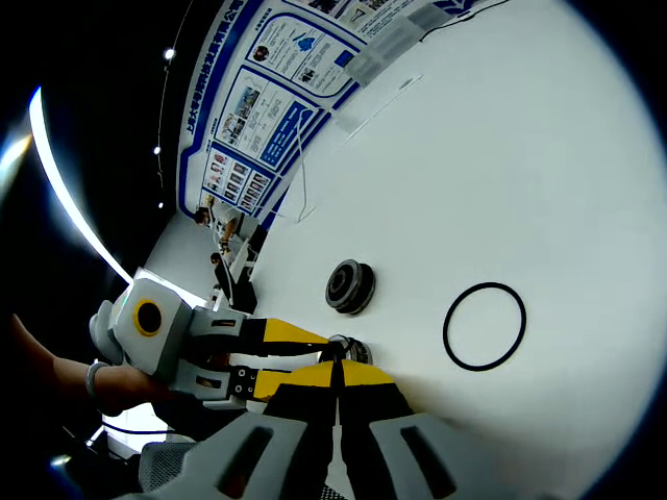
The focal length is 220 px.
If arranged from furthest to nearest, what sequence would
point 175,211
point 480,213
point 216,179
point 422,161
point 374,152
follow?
1. point 175,211
2. point 216,179
3. point 374,152
4. point 422,161
5. point 480,213

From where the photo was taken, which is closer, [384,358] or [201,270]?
[384,358]

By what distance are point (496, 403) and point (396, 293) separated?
9.6cm

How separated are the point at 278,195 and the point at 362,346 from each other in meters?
3.222

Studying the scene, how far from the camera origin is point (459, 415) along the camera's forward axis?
0.226 feet

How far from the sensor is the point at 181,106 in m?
1.806

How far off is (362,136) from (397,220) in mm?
301

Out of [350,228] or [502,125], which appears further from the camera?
[350,228]

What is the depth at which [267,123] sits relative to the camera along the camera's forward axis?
6.795ft

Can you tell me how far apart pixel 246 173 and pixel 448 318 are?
323.4cm

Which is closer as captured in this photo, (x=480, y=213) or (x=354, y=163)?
(x=480, y=213)

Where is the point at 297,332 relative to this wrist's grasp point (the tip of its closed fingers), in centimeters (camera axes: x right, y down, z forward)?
(-3.1, -1.1, 1.7)

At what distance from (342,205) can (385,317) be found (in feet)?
0.641

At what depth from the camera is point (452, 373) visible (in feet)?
0.276

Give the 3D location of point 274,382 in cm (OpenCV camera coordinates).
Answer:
(-3.9, 7.8, 11.8)

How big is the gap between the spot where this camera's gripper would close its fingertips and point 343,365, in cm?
1.9

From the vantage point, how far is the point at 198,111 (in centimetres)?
190.9

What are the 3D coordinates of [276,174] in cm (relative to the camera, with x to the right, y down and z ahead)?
(-82.1, -112.2, 275.0)

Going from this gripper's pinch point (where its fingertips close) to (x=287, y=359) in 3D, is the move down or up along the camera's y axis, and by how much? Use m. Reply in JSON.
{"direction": "down", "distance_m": 0.054}

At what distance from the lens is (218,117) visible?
199.2 centimetres

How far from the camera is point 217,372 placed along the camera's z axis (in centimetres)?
12.6

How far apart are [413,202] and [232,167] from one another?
3.192 meters

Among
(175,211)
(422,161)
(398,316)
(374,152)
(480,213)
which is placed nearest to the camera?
(480,213)

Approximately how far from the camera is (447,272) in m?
0.115

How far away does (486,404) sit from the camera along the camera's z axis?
6.2 centimetres

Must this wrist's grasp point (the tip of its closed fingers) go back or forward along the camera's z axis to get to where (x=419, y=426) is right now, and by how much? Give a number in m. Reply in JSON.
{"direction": "back", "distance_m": 0.079}

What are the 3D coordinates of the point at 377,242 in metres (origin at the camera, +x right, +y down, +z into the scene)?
(0.035, -0.013, 0.189)
